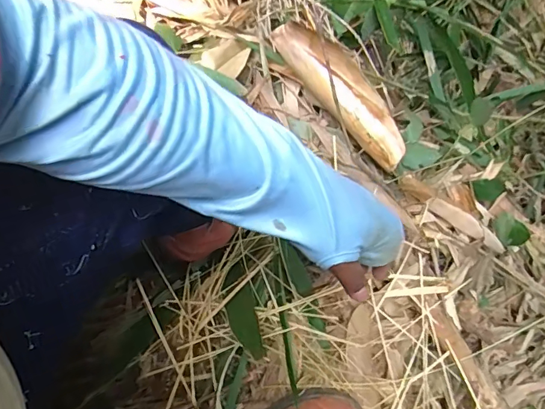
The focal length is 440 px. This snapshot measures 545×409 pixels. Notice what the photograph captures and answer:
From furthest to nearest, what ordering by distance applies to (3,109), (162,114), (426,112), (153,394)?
(426,112)
(153,394)
(162,114)
(3,109)

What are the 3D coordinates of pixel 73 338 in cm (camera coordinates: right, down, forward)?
(-26.1, 17.6, 58.6)

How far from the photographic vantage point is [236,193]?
32.4 centimetres

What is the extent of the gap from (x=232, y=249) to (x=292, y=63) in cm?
40.8

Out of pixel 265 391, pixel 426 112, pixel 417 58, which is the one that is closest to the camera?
pixel 265 391

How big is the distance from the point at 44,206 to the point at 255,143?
0.160 m

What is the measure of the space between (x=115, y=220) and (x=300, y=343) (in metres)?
0.391

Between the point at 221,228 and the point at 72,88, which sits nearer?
the point at 72,88

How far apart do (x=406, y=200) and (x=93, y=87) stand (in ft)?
2.391

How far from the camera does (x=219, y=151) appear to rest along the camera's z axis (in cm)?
29.3

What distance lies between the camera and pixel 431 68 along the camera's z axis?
101.2cm

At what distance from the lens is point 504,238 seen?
2.855 ft

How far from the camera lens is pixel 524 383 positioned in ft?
3.313

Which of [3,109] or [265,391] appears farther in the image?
[265,391]

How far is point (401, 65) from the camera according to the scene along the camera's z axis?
3.498 feet

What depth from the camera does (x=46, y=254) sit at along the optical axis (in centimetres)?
33.9

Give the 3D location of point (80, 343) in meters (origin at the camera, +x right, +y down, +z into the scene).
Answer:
(-0.253, 0.182, 0.587)

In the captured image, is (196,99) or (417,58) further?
(417,58)

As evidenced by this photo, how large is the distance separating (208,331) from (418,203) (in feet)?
1.585

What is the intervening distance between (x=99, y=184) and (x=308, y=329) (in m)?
0.454

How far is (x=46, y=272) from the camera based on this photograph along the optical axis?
13.49 inches

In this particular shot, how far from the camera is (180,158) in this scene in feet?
0.929

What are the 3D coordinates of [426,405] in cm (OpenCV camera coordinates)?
(25.0, 32.8, 72.5)
